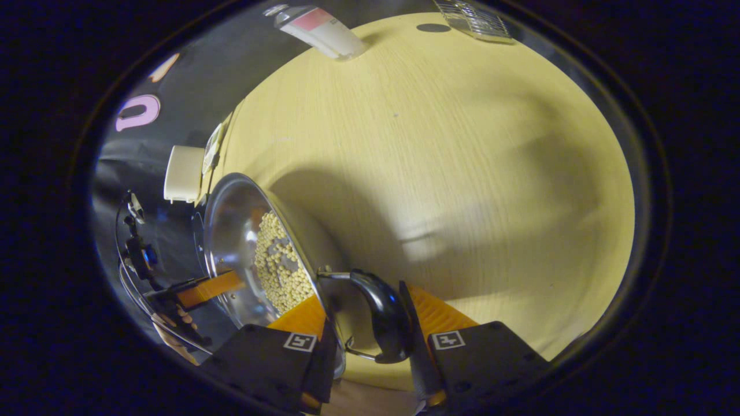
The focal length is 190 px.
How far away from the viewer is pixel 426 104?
0.141 metres

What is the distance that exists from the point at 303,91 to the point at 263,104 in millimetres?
140

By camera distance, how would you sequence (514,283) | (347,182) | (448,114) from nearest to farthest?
1. (514,283)
2. (448,114)
3. (347,182)

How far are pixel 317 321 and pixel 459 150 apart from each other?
0.555 feet

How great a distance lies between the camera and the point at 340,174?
7.16 inches

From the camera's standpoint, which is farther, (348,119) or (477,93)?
(348,119)

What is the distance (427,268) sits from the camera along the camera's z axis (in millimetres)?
143

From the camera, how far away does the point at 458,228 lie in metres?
0.132

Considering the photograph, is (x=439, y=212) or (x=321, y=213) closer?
(x=439, y=212)

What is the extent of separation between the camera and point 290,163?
0.715 feet

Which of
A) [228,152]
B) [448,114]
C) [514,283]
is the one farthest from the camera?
[228,152]

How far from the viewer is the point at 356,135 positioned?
0.174 meters

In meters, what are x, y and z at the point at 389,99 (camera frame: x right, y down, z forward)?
(0.019, -0.133, 0.157)

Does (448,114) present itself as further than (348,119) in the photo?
No

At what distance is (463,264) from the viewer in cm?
13.0

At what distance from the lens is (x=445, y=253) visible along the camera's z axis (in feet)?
0.450

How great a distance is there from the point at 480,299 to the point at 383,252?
10.1 cm

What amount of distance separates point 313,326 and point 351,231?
11.0 cm

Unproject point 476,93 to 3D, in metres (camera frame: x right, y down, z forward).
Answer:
(0.100, -0.128, 0.117)

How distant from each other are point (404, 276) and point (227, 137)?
0.568 metres

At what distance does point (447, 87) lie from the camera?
0.426ft

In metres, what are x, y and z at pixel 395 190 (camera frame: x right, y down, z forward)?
(0.021, -0.021, 0.157)

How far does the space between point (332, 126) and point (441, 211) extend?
158mm
